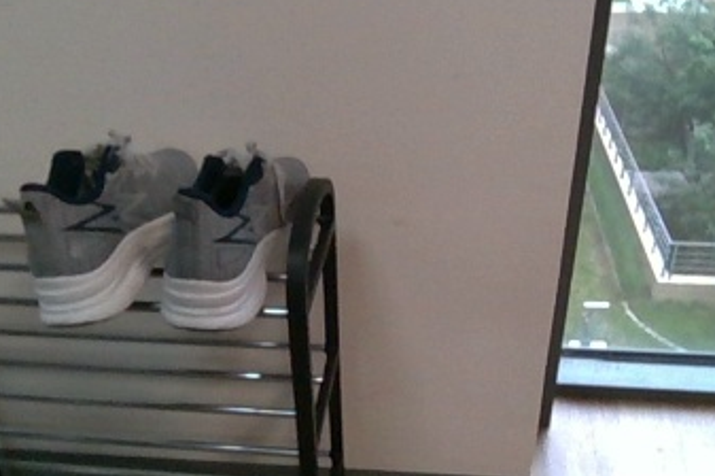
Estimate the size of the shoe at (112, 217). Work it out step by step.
True size ≈ 13.5 cm
Opposite edges: (96, 147), (131, 300)
Size in pixels = √((131 - 96)² + (300 - 147)²) = 157 px
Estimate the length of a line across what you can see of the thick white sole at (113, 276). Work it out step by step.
True size ≈ 12.2 cm
Opposite edges: (41, 313), (166, 250)
Size in pixels = √((166 - 41)² + (313 - 250)²) = 140 px
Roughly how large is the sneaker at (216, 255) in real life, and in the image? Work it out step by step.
True size ≈ 16.0 cm
Opposite edges: (190, 328), (254, 152)
Size in pixels = √((254 - 190)² + (328 - 152)²) = 187 px
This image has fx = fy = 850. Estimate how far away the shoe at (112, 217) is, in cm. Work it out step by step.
Depth = focal length × true size / size in pixels = 850 × 13.5 / 157 = 73.1 cm
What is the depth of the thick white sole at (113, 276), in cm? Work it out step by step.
Depth = focal length × true size / size in pixels = 850 × 12.2 / 140 = 74.1 cm
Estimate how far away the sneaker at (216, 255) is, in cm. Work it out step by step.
Depth = focal length × true size / size in pixels = 850 × 16.0 / 187 = 72.7 cm
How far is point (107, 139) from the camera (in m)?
0.820
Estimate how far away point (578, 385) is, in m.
1.348
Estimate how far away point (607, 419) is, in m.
1.321
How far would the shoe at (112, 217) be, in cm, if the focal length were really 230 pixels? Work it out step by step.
Depth = focal length × true size / size in pixels = 230 × 13.5 / 157 = 19.8 cm
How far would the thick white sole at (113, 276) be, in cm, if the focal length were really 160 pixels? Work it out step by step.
Depth = focal length × true size / size in pixels = 160 × 12.2 / 140 = 13.9 cm
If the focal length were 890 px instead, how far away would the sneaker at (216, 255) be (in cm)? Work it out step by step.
Depth = focal length × true size / size in pixels = 890 × 16.0 / 187 = 76.1 cm
